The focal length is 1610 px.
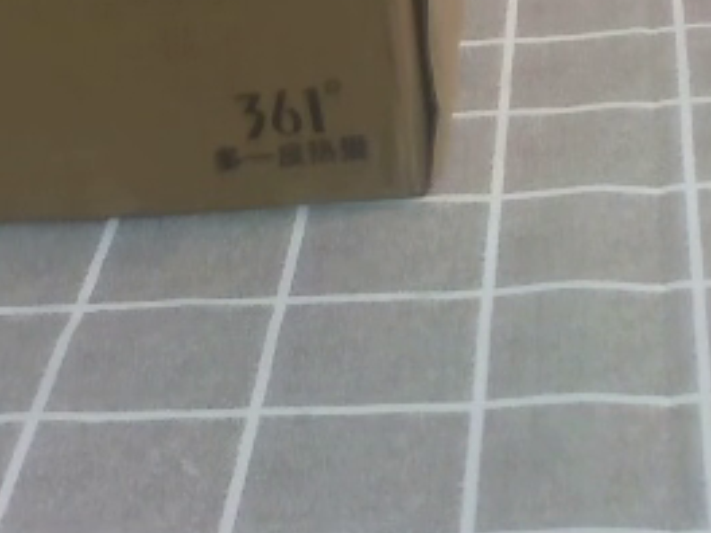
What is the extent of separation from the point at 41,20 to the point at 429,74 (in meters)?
0.09

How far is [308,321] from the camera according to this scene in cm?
37.3

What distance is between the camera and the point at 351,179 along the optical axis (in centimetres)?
40.8

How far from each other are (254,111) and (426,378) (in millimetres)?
87

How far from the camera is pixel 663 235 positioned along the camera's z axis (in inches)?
15.07

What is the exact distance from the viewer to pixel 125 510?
1.084 ft

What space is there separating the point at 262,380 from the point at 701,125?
0.14 metres

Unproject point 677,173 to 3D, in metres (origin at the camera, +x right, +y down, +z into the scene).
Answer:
(0.081, -0.023, 0.403)

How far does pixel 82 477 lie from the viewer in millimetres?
340

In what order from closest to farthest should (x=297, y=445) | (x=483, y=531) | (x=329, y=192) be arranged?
(x=483, y=531), (x=297, y=445), (x=329, y=192)

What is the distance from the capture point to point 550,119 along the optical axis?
43.0cm

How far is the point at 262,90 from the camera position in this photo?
0.39 meters

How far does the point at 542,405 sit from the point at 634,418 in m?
0.02

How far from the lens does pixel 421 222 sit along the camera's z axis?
1.310ft

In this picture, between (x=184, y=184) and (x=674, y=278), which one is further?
(x=184, y=184)

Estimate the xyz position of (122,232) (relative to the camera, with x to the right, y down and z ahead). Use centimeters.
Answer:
(-5.8, -0.8, 41.1)

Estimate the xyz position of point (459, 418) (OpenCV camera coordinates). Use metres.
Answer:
(0.022, 0.032, 0.339)

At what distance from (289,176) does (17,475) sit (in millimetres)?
108

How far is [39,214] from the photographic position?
1.380ft

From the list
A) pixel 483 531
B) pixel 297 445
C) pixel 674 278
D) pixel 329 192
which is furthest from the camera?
pixel 329 192

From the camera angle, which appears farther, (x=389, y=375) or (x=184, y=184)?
(x=184, y=184)

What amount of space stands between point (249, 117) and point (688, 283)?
114mm

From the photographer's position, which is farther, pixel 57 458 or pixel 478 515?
pixel 57 458
